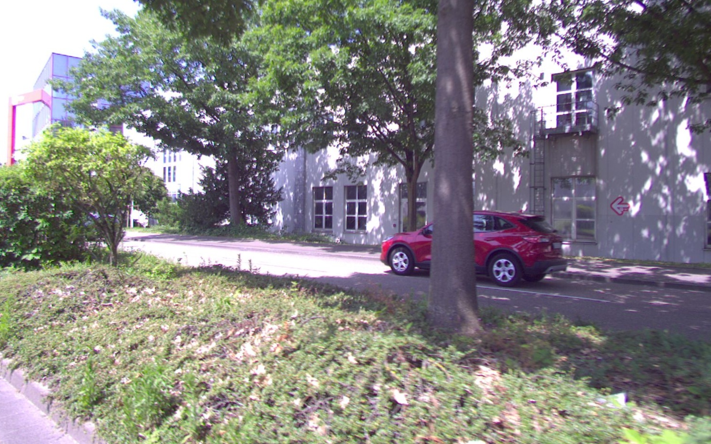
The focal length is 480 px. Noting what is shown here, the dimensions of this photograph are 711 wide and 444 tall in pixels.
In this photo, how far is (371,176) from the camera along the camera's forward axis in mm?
30304

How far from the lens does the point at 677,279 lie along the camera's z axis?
11453 mm

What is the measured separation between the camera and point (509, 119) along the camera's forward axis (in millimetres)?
24434

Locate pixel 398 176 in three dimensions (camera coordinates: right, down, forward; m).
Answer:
(2.59, -2.67, 28.96)

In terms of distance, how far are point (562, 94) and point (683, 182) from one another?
6436 mm

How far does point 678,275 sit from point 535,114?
12.9 meters

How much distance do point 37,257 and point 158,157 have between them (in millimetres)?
3736

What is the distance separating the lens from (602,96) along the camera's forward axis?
2167cm

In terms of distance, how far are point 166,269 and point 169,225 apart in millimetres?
26584

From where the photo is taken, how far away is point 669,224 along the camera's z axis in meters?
20.1

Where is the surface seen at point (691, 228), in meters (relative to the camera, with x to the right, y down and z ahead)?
(13.69, 0.23, 19.68)

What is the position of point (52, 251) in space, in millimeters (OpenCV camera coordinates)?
(-5993, 560, 9332)

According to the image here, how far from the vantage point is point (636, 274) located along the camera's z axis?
12205mm

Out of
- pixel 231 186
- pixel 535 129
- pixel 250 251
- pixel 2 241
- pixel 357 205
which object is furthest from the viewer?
pixel 357 205

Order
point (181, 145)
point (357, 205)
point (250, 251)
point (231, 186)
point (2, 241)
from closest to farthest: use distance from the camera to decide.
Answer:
point (2, 241) < point (250, 251) < point (181, 145) < point (231, 186) < point (357, 205)

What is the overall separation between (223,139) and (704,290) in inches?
844

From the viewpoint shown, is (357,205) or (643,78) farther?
(357,205)

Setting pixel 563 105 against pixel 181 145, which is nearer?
pixel 563 105

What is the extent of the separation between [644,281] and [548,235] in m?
3.46

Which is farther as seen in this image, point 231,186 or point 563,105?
point 231,186

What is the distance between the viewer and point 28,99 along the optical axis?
56.6 metres

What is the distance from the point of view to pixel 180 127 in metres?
23.4

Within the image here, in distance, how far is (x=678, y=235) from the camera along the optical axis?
1997 centimetres
